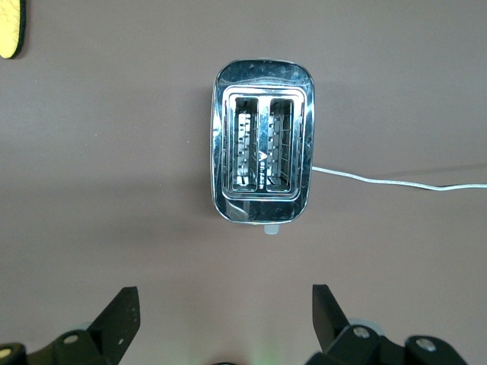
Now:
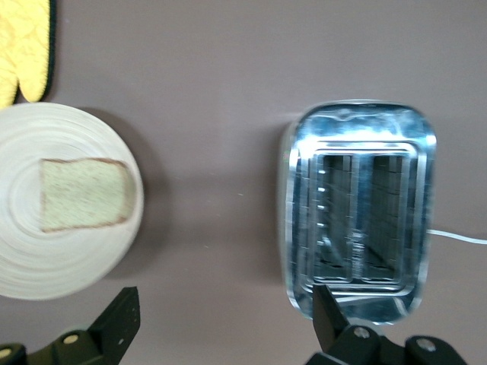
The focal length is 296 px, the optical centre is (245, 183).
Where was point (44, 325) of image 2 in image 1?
[20, 254]
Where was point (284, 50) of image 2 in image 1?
[223, 24]
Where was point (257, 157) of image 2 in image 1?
[201, 111]
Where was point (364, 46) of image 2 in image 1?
[287, 23]
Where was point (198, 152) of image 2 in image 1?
[153, 106]
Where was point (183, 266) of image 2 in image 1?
[141, 201]
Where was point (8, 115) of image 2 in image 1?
out of view
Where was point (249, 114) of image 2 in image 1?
[194, 75]
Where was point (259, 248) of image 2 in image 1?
[203, 186]
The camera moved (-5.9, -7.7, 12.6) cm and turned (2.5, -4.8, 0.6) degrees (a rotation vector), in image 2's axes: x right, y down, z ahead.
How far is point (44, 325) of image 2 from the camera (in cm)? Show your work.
Match in image 1: (20, 254)
Lens distortion: small
Without the rotation = (20, 254) rotated by (-2.5, 4.8, -0.6) degrees = (55, 265)
Shift in y = 265 - 325 = -60 px
Pixels from centre = 265 - 183 = 82 px
Depth = (focal length · move down - pixels from centre · move ahead) / shift = (296 · (-7.7) - 82 · 12.6) / (-60) = (-2279.2 - 1033.2) / (-60) = -3312.4 / (-60) = 55.2 cm
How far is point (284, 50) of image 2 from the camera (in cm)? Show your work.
Match in image 1: (223, 24)
Lens distortion: small
Without the rotation = (223, 24) rotated by (-2.5, 4.8, -0.6) degrees = (246, 41)
Shift in x = 246 - 284 = -38 px
Pixels from centre = 246 - 245 = 1 px
Depth = (focal length · move right - pixels from centre · move ahead) / shift = (296 · (-5.9) - 1 · 12.6) / (-38) = (-1746.4 - 12.6) / (-38) = -1759 / (-38) = 46.3 cm
